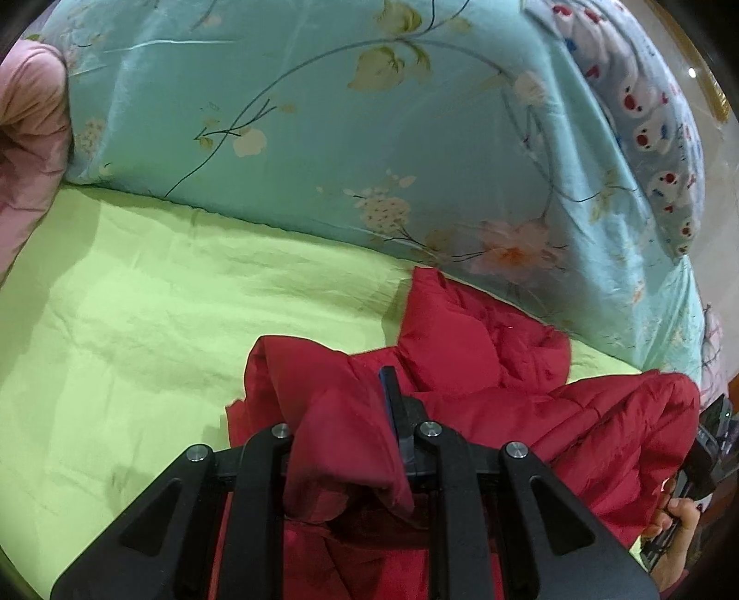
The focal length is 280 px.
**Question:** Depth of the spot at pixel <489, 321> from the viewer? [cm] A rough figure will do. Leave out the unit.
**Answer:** 28

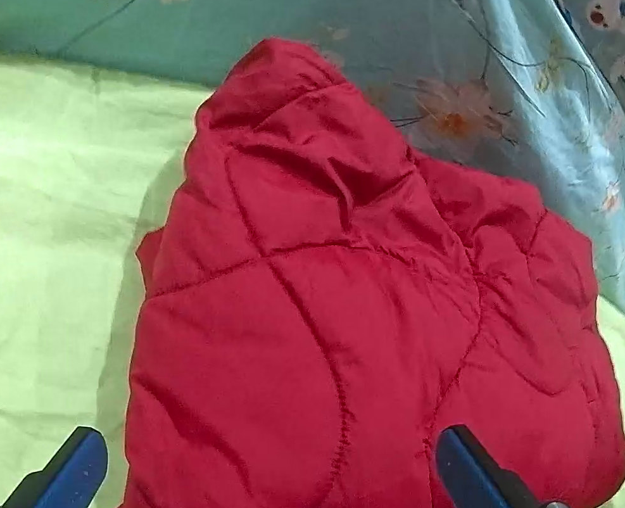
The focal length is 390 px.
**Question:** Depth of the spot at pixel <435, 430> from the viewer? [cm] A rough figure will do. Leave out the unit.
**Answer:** 16

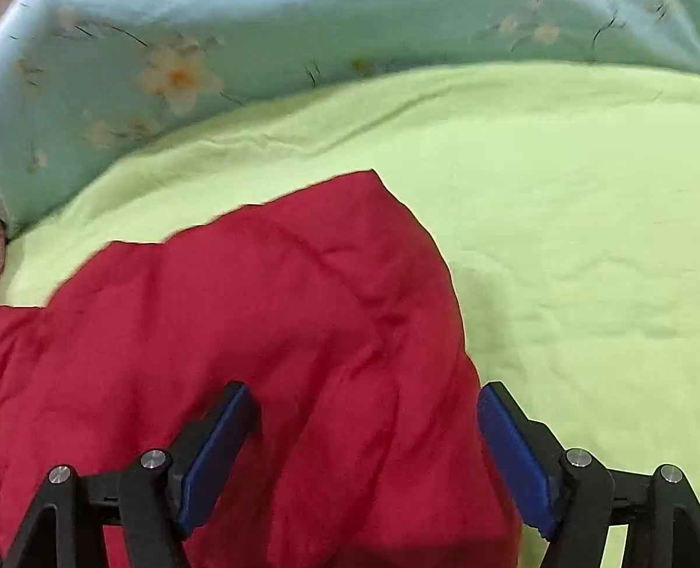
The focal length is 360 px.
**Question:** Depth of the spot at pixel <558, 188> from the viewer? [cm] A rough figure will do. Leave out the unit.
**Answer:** 22

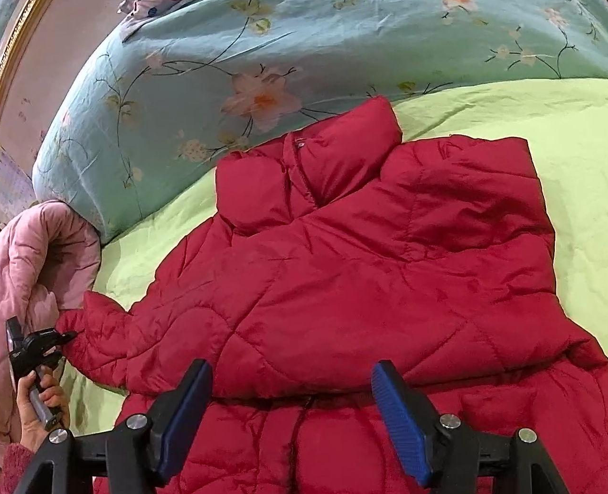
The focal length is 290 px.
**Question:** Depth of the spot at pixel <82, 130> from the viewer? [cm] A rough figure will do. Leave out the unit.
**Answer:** 41

